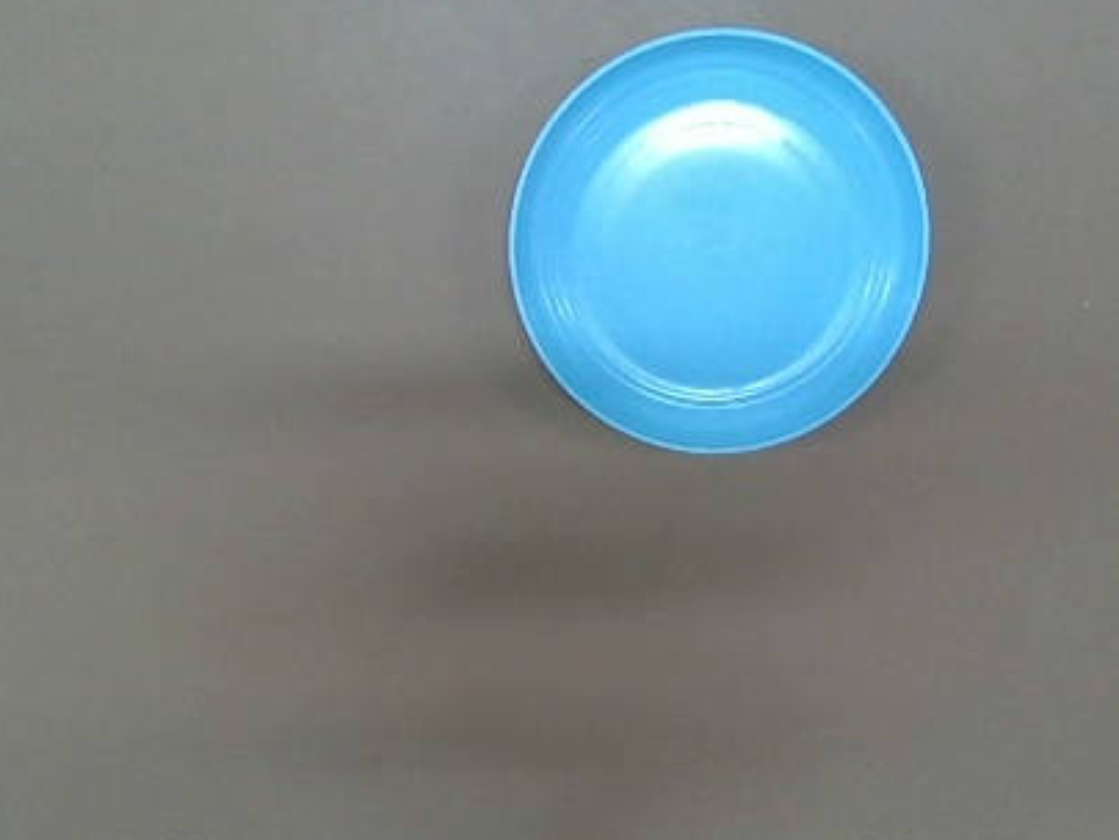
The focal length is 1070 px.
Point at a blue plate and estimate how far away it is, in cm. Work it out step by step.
Location: (722, 203)
Opposite edges: (719, 29), (719, 451)
Apparent span = 451 - 29 = 422 px
Real span ≈ 19.7 cm
Depth = focal length · real span / apparent span = 1070 · 19.7 / 422 = 50.0 cm
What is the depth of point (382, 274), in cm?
52.9
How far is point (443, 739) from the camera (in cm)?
60.2
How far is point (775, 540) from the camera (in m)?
0.569
